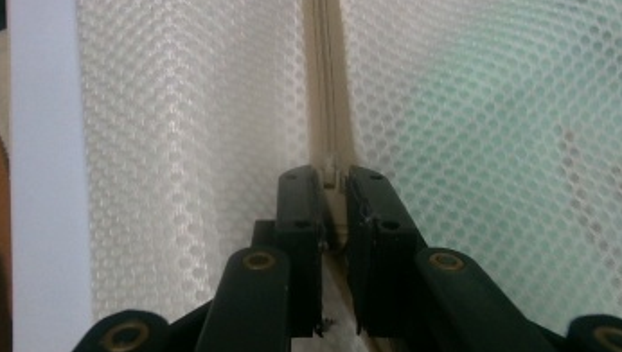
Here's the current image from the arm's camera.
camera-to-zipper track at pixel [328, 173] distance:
10.2 centimeters
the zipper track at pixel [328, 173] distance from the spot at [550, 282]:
6.9 centimeters
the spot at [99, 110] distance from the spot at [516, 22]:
14.0 centimeters
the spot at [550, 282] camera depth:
11.0 centimeters
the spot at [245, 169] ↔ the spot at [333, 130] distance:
2.7 centimeters
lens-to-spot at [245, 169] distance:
10.9 centimeters
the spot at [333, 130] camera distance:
10.7 centimeters
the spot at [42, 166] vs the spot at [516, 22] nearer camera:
the spot at [42, 166]
